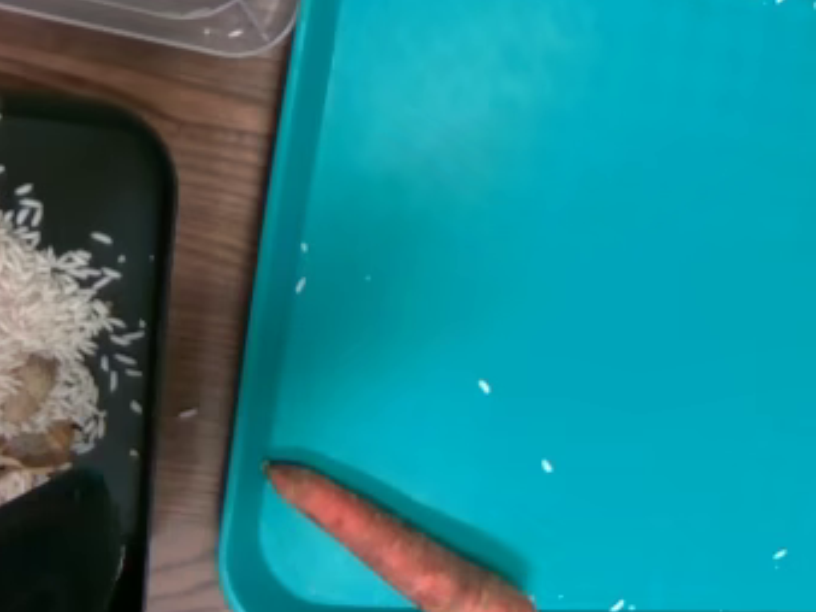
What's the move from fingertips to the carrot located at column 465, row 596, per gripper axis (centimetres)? 1 centimetre to the left, 18 centimetres down and 14 centimetres forward
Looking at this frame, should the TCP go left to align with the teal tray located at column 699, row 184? no
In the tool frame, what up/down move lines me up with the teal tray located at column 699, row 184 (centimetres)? 5 centimetres down
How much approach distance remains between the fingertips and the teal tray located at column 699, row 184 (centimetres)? about 23 centimetres
